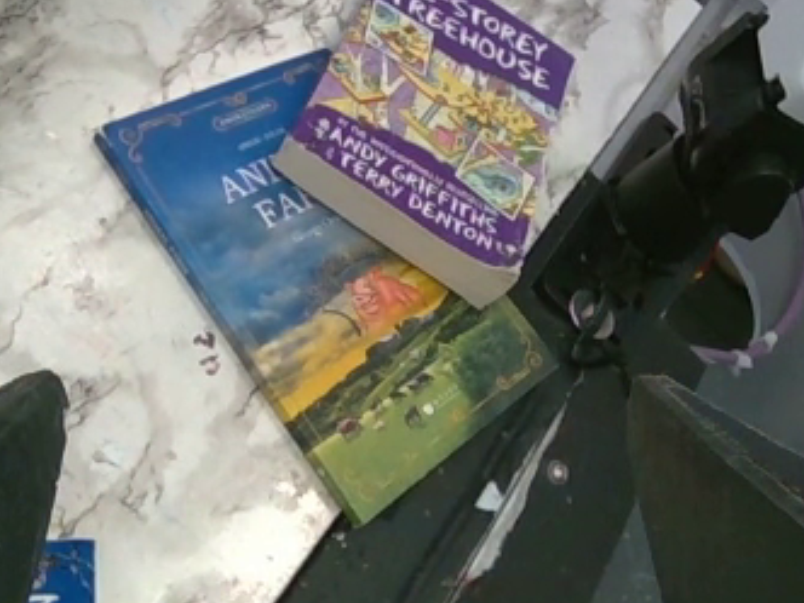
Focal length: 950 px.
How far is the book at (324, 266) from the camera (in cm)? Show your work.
Physical size: about 20.8 cm
Opposite edges: (197, 95), (458, 447)
Size in pixels = sqrt((458 - 197)^2 + (447 - 95)^2) = 438 px
Depth = focal length * physical size / size in pixels = 950 * 20.8 / 438 = 45.1 cm
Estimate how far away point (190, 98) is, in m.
0.451
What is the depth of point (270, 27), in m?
0.510
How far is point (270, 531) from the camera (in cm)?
39.2
